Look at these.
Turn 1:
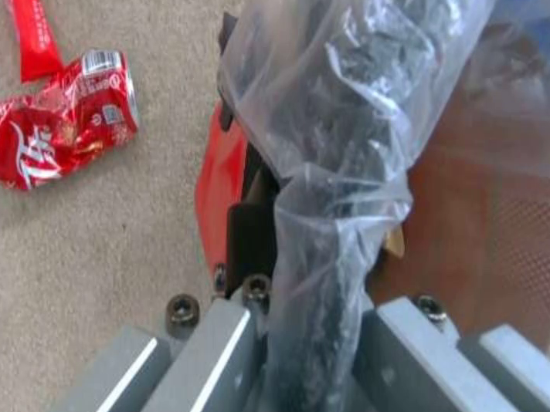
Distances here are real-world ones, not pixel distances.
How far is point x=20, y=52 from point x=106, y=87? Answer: About 9.0 cm
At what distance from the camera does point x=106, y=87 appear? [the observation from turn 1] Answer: About 30.6 cm
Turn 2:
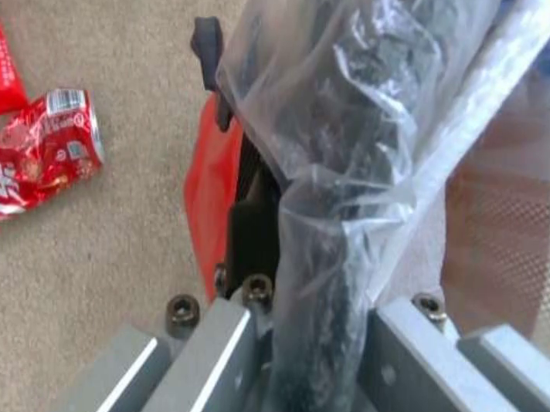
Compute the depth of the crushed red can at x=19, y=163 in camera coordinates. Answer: About 30.1 cm
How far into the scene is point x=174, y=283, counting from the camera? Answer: About 39.4 cm
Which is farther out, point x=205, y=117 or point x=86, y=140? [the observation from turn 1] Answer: Point x=205, y=117
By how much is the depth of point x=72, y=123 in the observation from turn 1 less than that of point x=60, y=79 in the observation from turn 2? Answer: 4.5 cm
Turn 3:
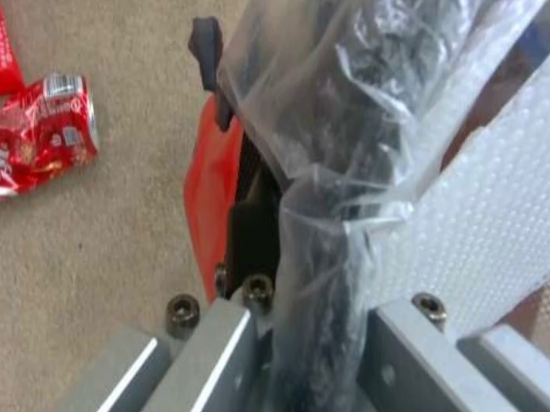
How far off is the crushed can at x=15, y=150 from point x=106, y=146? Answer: About 8.4 cm
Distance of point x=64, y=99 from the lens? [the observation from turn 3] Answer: About 30.6 cm
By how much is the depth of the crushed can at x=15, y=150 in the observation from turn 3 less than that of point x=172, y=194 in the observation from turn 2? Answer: 9.6 cm
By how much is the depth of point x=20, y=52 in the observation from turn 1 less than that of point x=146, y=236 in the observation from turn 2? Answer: 6.6 cm
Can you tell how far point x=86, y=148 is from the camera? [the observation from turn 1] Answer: About 31.6 cm
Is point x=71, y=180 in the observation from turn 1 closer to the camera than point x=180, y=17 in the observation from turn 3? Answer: Yes
